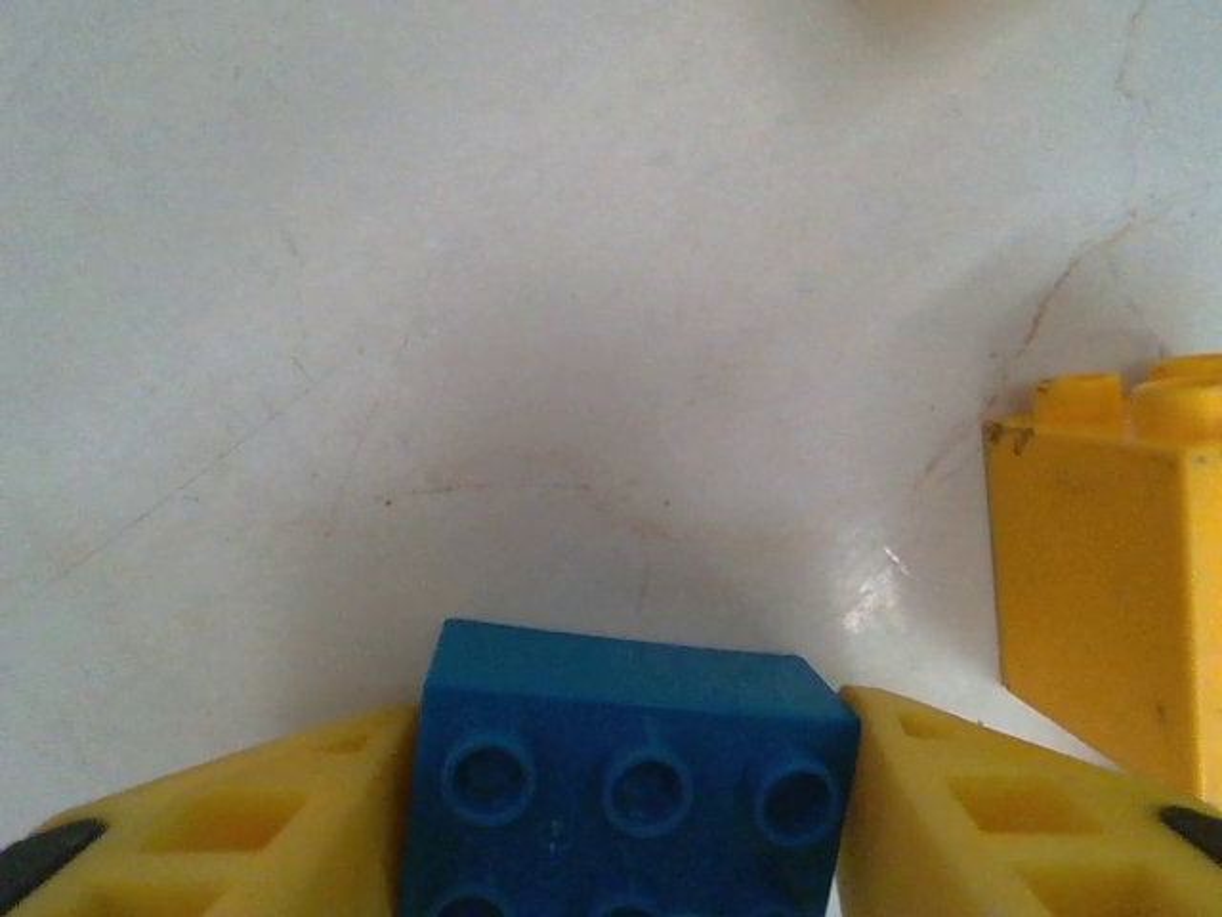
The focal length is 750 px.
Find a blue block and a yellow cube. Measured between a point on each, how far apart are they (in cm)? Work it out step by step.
Blue block: pixel (600, 778), depth ≈ 7.7 cm
Yellow cube: pixel (1104, 478), depth ≈ 7.9 cm
Offset across the image ≈ 6.1 cm
Depth offset = 7.9 - 7.7 = 0.2 cm
Distance = sqrt(offset across the image^2 + depth offset^2) = sqrt(6.1^2 + 0.2^2) = 6.1 cm
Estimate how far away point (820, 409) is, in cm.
9.6
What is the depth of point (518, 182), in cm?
8.8
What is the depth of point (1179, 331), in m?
0.100
